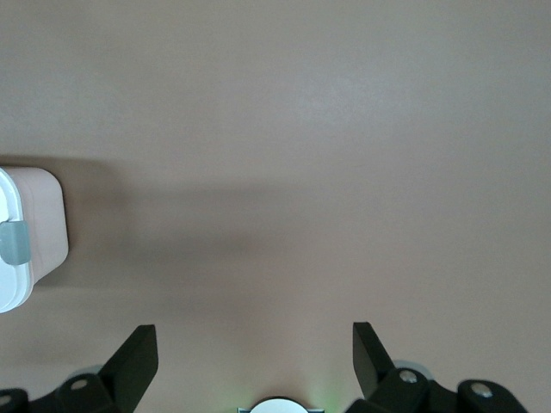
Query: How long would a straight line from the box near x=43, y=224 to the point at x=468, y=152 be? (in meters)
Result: 0.745 meters
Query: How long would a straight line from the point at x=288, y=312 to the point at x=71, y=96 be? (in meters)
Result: 0.572 meters
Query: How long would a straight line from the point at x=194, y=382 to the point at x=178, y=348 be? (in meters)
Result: 0.086 meters
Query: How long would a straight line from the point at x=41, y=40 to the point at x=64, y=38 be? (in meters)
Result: 0.040 meters
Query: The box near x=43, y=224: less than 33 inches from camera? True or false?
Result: true
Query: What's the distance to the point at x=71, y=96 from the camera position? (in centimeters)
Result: 59.1 centimeters
